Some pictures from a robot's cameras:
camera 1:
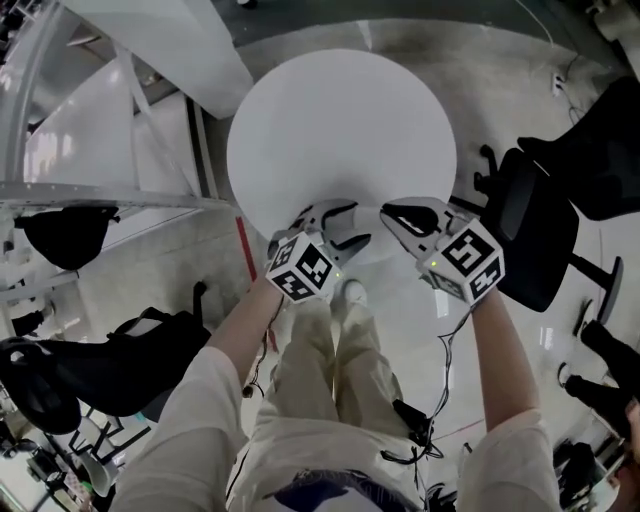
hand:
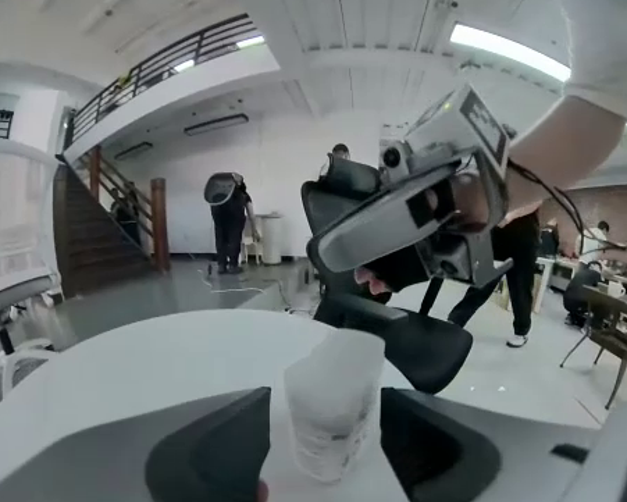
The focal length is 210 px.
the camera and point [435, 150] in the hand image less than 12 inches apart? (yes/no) yes
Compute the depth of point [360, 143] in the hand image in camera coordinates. I'd estimate 138.5 inches.
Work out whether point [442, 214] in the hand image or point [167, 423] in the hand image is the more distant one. Looks like point [442, 214] in the hand image.
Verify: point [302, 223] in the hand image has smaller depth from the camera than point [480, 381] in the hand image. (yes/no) no
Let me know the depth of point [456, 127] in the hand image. Looks like 4.8 inches.
